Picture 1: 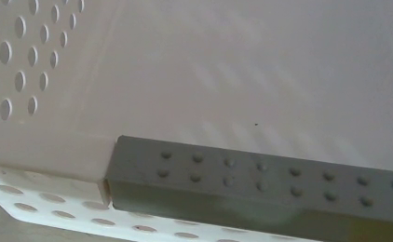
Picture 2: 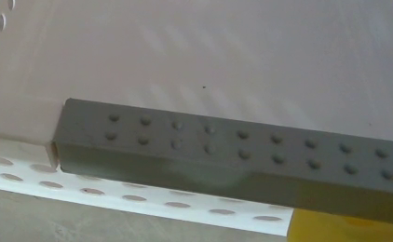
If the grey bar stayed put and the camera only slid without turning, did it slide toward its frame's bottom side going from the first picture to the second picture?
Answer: yes
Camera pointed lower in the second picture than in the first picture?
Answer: yes
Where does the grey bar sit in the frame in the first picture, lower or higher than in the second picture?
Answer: lower
